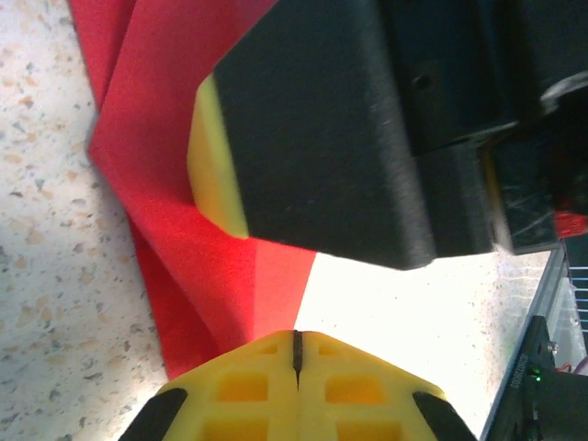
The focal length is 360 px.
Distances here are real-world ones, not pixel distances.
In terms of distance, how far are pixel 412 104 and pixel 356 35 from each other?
0.016 meters

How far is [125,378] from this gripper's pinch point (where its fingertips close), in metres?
0.050

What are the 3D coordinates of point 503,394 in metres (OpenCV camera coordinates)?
(0.180, 0.151, 0.305)

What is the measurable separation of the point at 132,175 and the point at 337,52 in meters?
0.072

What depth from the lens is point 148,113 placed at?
11.1 cm

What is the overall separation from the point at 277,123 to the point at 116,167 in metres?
0.059

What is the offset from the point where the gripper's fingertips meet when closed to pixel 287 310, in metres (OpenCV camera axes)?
(-0.004, 0.002, 0.050)

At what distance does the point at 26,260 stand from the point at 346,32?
9.0 cm

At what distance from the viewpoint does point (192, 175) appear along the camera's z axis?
0.325 ft

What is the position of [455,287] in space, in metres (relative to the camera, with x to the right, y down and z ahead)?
(0.117, 0.049, 0.258)

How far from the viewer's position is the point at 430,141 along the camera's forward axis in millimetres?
65

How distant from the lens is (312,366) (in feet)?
0.235

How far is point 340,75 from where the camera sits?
63mm

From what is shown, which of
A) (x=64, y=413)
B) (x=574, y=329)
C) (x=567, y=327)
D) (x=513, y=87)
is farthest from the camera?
(x=574, y=329)

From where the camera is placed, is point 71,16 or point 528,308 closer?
point 71,16

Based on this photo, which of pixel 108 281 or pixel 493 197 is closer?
pixel 493 197

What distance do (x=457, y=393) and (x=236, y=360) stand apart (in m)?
0.231

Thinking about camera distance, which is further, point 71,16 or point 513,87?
point 71,16

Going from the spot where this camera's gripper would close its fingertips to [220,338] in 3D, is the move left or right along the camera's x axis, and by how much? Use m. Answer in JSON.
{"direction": "left", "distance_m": 0.026}

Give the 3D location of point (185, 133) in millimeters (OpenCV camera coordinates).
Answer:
(-36, -29, 119)

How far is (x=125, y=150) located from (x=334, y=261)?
10.1cm

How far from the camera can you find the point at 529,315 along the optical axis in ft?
1.268

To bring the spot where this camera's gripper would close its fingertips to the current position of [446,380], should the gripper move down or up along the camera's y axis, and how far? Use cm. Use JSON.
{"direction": "down", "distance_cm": 7.2}

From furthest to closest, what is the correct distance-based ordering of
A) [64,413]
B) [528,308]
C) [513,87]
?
[528,308]
[64,413]
[513,87]

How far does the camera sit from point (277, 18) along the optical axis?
0.220 ft

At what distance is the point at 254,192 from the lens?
0.073 meters

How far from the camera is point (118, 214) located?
103 mm
